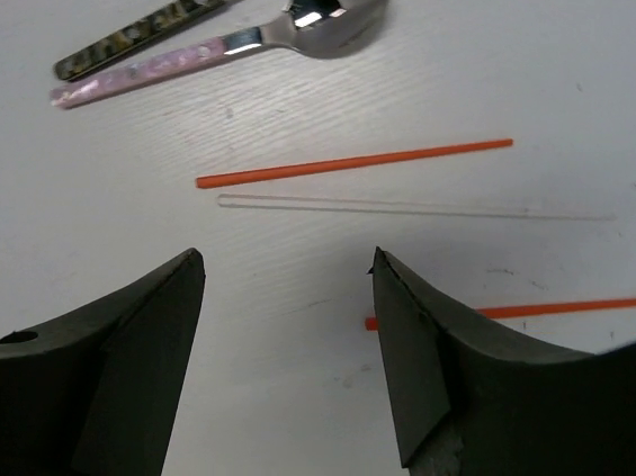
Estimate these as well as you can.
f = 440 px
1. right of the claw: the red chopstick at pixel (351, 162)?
Yes
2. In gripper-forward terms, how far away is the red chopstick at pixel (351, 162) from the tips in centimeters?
10.8 centimeters
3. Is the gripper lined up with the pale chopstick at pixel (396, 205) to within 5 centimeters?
No
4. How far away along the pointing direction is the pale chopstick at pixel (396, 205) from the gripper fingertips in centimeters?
8.9 centimeters
